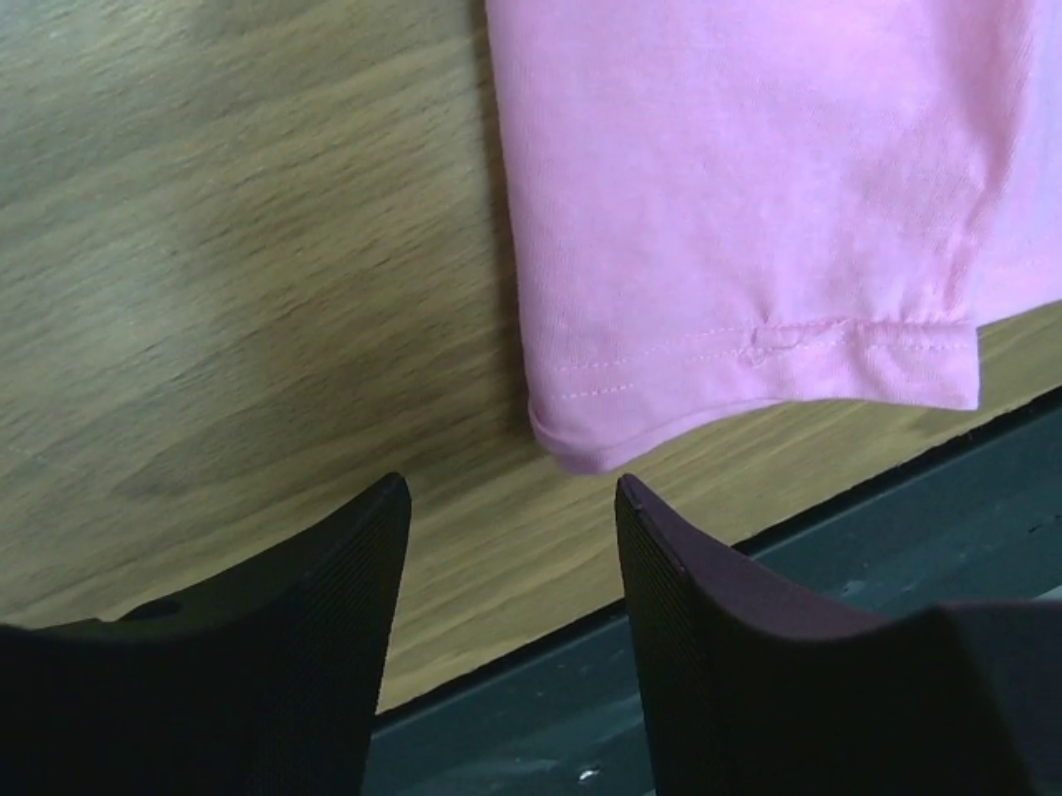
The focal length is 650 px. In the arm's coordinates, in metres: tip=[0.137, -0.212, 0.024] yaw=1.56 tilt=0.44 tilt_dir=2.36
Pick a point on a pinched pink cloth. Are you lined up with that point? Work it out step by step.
Pinched pink cloth: at (780, 199)
Where the gripper would land: (492, 454)
Offset right in the image ≈ 0.064 m
Offset up in the image ≈ 0.059 m
Image right, in the arm's axes = (cos(yaw), sin(yaw)) = (cos(1.56), sin(1.56)) = (0.011, 1.000)
Image up, in the arm's axes = (-sin(yaw), cos(yaw)) = (-1.000, 0.011)
Move = offset right × image right + offset up × image up = 0.064 × (0.011, 1.000) + 0.059 × (-1.000, 0.011) = (-0.058, 0.065) m
New position = tip + move = (0.137, -0.212) + (-0.058, 0.065) = (0.079, -0.147) m
Distance to move = √((-0.058)² + 0.065²) = 0.087 m
Lined up (within 0.02 m)? 0.087 ≥ 0.02, so no
